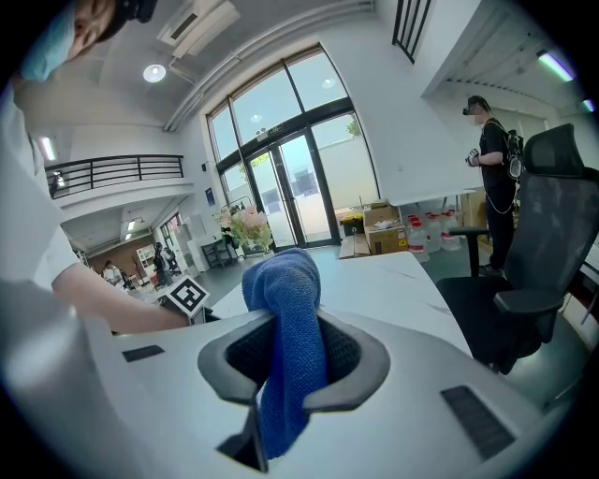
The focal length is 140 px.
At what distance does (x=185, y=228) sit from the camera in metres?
3.746

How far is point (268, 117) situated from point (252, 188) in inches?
66.08

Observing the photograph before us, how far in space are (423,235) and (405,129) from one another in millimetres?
1688

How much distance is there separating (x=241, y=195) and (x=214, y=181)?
870 millimetres

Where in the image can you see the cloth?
(286,346)

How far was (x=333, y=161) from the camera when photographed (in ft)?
8.035

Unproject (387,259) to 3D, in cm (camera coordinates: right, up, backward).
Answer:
(32.7, -8.2, -45.5)

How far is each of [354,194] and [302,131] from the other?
1.624m

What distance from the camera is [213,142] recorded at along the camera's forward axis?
317.9 cm

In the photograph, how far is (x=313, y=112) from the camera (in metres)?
2.217

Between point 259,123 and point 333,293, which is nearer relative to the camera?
point 333,293

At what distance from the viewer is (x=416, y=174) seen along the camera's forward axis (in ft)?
5.625

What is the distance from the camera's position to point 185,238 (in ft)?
12.418

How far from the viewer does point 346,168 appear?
239.6 centimetres

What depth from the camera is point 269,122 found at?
2.581m

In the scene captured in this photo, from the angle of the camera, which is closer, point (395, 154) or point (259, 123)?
point (395, 154)

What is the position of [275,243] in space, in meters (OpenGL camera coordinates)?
(-0.528, -0.167, -3.402)

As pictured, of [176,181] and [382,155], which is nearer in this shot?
[382,155]
